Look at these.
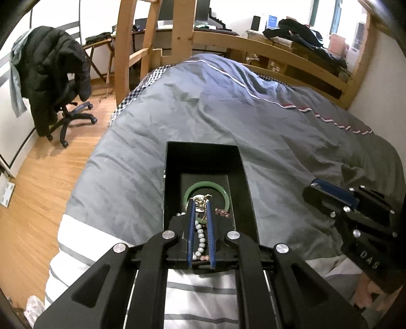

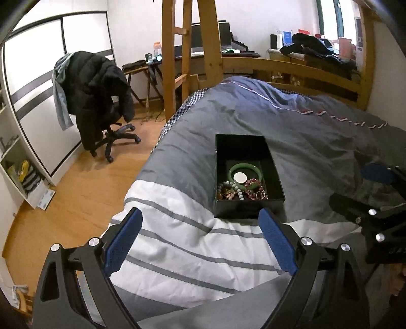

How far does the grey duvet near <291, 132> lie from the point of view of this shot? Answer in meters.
Roughly 0.427 meters.
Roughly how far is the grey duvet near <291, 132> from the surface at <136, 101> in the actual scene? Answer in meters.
Around 2.438 meters.
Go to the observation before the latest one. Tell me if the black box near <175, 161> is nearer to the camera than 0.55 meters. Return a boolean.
true
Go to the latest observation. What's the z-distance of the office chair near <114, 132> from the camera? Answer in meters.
1.391 meters from the camera.
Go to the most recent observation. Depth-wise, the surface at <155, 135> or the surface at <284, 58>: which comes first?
the surface at <284, 58>
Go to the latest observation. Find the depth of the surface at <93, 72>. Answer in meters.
The depth is 0.778 meters.
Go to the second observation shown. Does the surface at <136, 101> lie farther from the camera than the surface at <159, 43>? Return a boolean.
true
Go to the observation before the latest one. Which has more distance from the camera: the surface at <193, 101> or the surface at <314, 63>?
The surface at <314, 63> lies farther out.
